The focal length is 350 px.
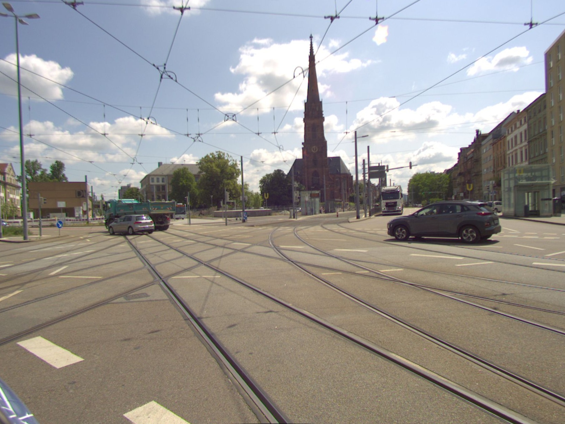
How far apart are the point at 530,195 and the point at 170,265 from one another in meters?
30.9

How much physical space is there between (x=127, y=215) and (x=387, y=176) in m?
29.4

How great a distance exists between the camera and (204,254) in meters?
13.9

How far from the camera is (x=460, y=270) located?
8.33 meters

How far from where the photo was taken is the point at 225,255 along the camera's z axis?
42.6 ft

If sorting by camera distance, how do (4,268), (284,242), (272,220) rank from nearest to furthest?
(4,268) < (284,242) < (272,220)

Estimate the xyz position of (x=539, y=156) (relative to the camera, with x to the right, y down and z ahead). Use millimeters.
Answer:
(41090, -8598, 57085)

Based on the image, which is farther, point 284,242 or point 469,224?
point 284,242

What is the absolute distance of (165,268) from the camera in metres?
10.4

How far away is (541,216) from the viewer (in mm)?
29704

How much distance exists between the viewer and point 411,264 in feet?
30.8

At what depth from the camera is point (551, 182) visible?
1159 inches

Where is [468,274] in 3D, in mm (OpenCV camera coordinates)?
(4080, 1323, 7806)

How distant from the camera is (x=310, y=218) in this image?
2458 inches

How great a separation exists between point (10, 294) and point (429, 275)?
8.93 m

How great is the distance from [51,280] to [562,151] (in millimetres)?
60176

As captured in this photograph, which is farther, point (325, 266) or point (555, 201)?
point (555, 201)

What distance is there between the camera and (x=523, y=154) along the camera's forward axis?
64260 mm

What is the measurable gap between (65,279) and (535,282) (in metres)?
10.6

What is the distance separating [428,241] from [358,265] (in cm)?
571

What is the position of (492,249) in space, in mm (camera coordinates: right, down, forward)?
(7071, 1238, 12019)

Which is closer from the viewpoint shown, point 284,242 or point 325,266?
point 325,266

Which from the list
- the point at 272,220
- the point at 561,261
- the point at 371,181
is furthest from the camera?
the point at 272,220
